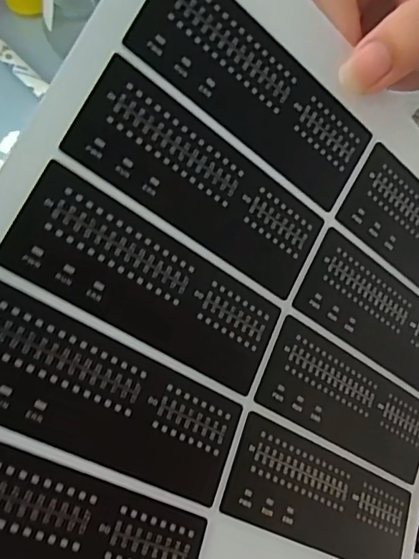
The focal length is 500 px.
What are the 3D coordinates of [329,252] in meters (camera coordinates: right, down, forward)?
(0.047, -0.010, 0.195)

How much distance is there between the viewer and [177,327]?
0.16m

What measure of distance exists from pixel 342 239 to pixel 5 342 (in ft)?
0.42

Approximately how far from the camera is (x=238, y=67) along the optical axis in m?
0.17

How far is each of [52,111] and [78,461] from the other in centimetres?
10.1

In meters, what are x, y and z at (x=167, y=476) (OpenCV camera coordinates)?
(-0.013, 0.062, 0.152)

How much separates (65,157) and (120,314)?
0.162 ft

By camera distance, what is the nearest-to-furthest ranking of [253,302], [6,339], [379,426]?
[6,339]
[253,302]
[379,426]

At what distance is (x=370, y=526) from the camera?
0.19 metres

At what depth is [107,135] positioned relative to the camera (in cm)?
15.7

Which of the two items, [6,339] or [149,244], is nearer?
[6,339]

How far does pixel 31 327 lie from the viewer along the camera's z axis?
5.53 inches

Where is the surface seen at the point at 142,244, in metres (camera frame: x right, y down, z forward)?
(-0.022, -0.011, 0.161)

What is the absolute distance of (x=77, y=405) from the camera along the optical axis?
142 mm

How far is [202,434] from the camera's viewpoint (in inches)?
6.36

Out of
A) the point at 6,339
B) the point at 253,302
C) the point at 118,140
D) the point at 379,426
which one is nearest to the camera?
the point at 6,339

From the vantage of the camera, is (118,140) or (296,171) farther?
(296,171)

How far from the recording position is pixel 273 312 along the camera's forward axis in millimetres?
182

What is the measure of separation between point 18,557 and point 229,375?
83mm

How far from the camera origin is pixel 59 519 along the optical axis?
131mm

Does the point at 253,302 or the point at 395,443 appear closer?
the point at 253,302

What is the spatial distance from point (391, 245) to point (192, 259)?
90mm

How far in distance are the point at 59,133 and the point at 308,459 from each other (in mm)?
141
